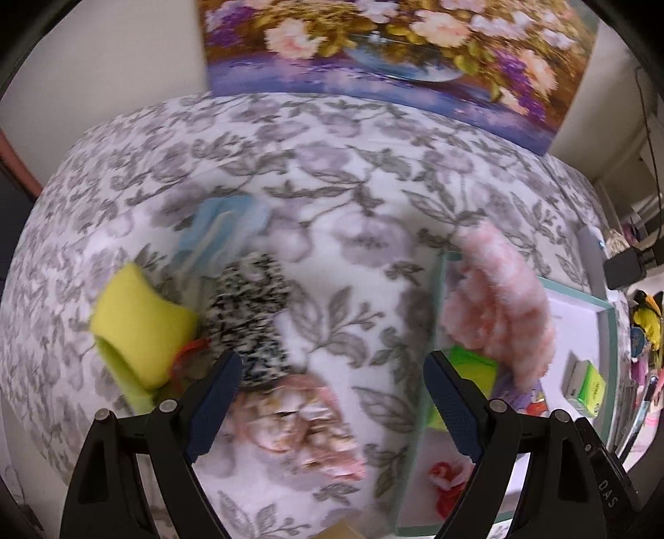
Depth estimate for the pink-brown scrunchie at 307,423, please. 15.0 cm.
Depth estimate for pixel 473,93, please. 25.2 cm.
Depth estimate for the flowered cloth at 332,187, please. 24.3 cm.
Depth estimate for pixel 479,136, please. 29.1 cm.
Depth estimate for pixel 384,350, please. 19.3 cm.
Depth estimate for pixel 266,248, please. 22.0 cm.
